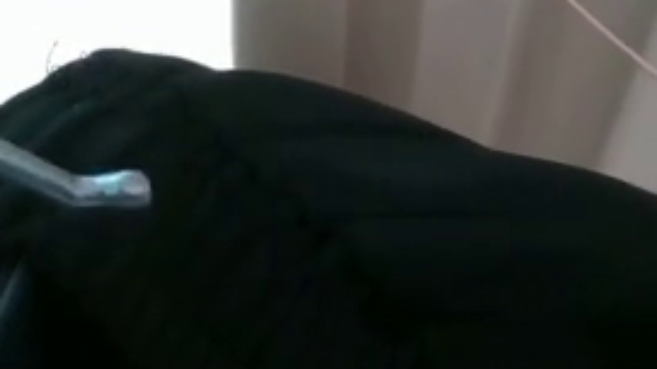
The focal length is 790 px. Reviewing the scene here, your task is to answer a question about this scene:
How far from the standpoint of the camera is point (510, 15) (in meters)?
0.74

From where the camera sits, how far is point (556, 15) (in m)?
0.73

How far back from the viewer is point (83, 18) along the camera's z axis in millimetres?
813

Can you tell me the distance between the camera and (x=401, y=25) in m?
0.74

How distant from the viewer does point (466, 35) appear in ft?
2.45

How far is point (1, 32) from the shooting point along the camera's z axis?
854mm

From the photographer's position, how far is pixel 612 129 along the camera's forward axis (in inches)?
29.80
